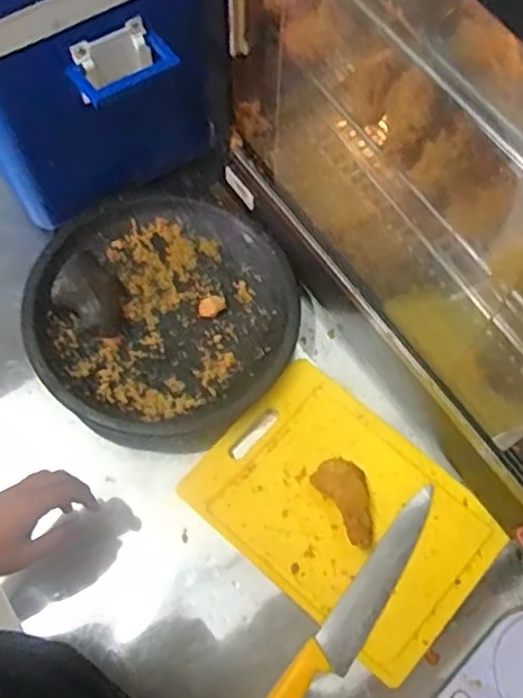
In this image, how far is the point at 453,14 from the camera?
538mm

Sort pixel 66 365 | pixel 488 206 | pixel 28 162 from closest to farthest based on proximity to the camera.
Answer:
pixel 488 206 < pixel 66 365 < pixel 28 162

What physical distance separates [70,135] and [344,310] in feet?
1.500

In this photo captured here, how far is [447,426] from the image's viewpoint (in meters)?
0.827

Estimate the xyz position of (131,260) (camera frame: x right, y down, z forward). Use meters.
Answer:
(-0.177, -0.118, 0.923)

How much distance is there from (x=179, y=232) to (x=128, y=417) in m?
0.272

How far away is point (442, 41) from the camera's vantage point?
55.1 cm

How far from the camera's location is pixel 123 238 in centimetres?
92.2

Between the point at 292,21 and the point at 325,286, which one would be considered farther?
the point at 325,286

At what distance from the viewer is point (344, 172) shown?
86.5cm

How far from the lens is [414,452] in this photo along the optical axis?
830mm

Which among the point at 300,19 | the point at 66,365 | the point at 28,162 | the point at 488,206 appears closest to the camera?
the point at 488,206

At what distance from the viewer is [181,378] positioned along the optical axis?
85.2 cm

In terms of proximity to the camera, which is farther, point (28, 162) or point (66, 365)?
point (28, 162)

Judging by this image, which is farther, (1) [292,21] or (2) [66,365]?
(2) [66,365]

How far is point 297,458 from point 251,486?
0.067 meters

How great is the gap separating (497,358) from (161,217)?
47.8 centimetres

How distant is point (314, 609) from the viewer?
2.488ft

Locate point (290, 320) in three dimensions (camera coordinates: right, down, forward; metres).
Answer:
(0.038, -0.036, 0.875)

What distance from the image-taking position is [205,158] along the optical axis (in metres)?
0.947

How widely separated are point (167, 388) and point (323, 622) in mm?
339

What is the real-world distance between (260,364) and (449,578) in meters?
0.344

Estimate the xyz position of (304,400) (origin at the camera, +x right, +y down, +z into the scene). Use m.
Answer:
(0.055, 0.066, 0.856)
